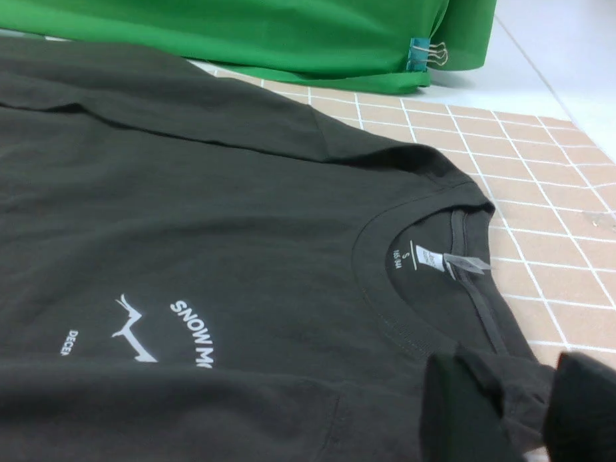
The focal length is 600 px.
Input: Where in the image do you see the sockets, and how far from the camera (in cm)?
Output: I can't see the sockets here.
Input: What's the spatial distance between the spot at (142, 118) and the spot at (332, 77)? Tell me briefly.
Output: ~22.3 centimeters
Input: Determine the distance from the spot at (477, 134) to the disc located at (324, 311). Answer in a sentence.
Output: This photo doesn't show any disc.
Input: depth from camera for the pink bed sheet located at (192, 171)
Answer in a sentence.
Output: I don't see any pink bed sheet in this image.
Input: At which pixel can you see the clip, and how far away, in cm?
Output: (426, 54), 62.4 centimeters
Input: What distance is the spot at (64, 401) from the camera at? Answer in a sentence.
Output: It's about 26.1 centimeters away.
